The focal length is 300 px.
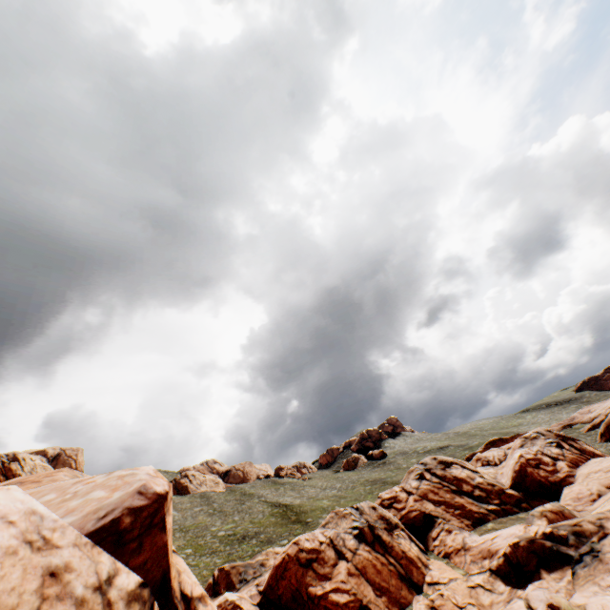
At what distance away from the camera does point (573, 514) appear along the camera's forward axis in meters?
27.3

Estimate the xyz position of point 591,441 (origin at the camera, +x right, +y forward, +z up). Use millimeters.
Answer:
(45809, 48781, -21875)

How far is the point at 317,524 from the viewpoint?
46156 mm

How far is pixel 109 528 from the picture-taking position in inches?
386

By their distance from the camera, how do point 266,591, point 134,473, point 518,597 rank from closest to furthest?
point 134,473 < point 518,597 < point 266,591

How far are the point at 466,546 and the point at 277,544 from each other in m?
26.4

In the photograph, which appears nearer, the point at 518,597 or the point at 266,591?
the point at 518,597

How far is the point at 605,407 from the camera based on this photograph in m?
58.4

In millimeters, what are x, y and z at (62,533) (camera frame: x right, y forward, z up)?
(-5477, 6887, -5154)

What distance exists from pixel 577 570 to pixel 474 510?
15.3 metres

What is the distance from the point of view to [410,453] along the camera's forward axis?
77500 millimetres

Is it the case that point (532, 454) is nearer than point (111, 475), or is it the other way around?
point (111, 475)

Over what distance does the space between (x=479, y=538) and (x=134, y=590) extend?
33.6 m

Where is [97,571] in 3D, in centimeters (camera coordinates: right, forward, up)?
(-457, 673, -588)

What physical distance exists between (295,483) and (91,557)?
76.2 m

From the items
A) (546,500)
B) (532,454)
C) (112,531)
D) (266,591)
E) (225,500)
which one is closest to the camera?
(112,531)

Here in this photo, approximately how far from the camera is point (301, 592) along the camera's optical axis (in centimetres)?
2297

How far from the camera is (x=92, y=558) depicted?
6.93m

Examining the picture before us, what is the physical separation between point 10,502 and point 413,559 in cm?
3162

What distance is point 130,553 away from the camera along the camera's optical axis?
9977 millimetres

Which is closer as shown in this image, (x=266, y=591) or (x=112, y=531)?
(x=112, y=531)

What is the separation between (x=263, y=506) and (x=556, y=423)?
6112 cm

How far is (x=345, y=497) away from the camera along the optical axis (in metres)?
57.9
